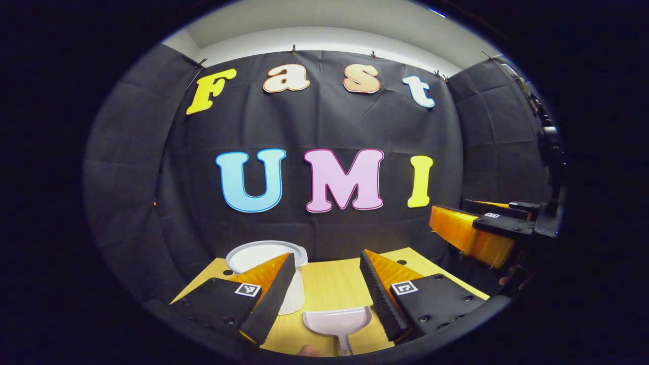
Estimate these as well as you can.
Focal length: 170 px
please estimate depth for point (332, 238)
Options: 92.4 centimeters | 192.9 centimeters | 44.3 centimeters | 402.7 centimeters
44.3 centimeters
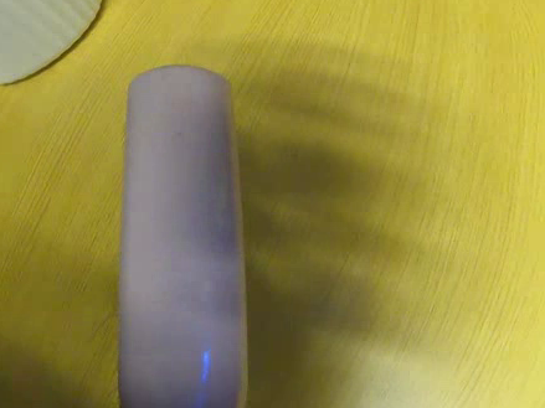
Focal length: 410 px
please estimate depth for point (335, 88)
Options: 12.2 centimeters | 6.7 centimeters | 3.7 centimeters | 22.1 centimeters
22.1 centimeters
